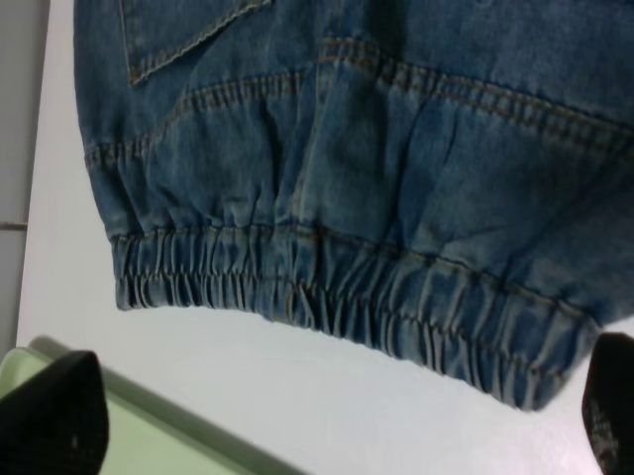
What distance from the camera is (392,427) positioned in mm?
296

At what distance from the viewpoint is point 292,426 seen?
34.0cm

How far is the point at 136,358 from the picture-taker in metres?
0.448

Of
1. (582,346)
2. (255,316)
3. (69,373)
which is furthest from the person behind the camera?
(255,316)

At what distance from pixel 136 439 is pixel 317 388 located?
0.171 m

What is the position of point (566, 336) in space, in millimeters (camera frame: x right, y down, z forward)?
(94, 38, 233)

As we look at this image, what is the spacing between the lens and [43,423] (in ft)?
0.336

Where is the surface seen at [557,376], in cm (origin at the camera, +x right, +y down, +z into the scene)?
(9.2, 5.4, 23.8)

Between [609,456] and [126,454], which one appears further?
[126,454]

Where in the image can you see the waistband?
(327, 298)

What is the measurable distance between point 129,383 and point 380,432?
0.749 feet

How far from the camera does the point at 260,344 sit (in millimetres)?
363

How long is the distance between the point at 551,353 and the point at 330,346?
124 mm

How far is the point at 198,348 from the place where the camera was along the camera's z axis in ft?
1.316

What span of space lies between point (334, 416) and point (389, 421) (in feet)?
0.118

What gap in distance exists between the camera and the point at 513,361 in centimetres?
24.5

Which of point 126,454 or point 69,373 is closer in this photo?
point 69,373

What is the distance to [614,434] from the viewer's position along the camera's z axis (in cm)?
11.2
